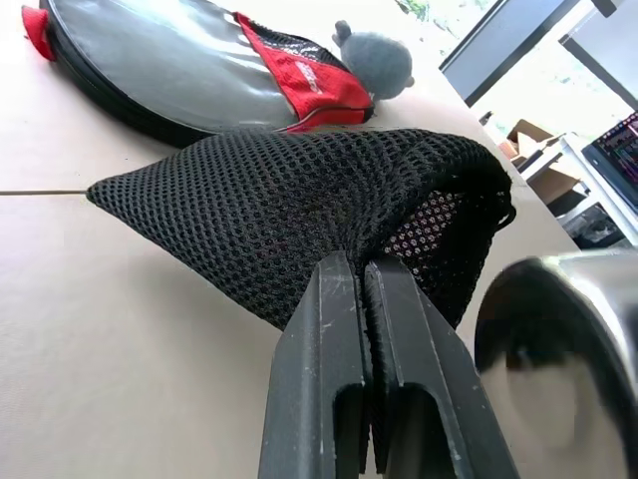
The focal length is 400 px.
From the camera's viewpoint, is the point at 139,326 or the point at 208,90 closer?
the point at 139,326

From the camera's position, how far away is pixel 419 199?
0.099m

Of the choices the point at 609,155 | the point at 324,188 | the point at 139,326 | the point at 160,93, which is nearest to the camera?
the point at 324,188

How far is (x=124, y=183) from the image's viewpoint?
15.9 cm

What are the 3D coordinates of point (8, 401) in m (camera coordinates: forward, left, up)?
(0.140, 0.112, -0.058)

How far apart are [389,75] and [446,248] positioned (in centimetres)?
37.1

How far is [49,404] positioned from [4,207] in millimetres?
97

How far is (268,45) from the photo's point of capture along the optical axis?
1.235 feet

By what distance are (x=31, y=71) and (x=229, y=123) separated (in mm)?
122

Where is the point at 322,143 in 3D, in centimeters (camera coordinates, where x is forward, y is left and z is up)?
(13.5, -0.1, 3.3)

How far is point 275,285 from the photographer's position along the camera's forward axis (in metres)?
0.118

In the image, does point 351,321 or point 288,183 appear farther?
point 288,183

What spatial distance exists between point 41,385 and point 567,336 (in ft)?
0.575

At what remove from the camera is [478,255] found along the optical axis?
0.121 metres

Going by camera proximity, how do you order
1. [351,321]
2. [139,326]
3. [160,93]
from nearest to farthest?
[351,321], [139,326], [160,93]

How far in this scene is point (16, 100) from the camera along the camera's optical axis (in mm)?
222

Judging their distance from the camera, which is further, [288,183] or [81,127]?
[81,127]

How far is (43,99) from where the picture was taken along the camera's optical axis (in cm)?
23.2

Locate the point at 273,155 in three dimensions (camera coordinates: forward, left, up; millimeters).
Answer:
(144, 17, 31)

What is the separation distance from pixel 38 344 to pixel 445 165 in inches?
6.56

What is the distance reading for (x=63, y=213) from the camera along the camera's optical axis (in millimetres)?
195

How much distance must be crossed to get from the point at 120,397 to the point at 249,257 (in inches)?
3.60

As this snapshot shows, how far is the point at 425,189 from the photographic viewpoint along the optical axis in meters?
0.100
